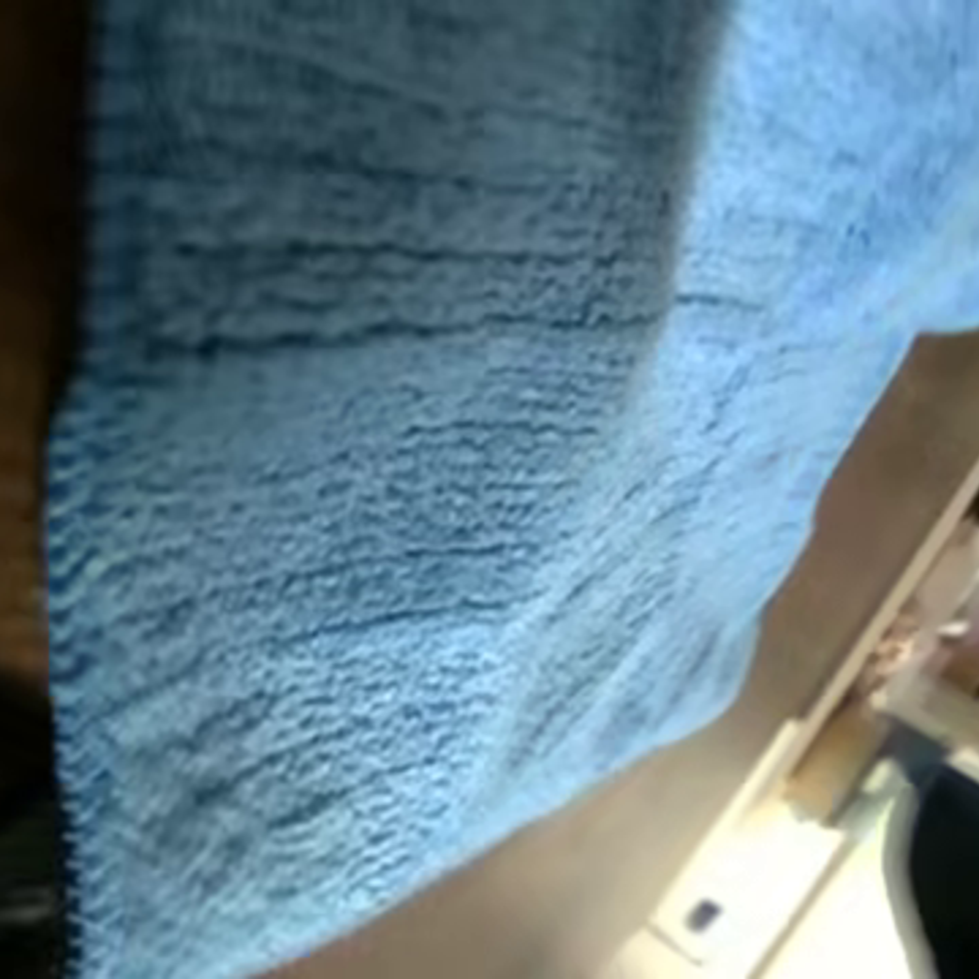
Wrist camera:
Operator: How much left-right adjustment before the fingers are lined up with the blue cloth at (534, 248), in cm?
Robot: Right 0.6cm.
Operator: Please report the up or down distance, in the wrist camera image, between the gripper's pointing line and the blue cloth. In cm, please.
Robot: Up 5.3cm.
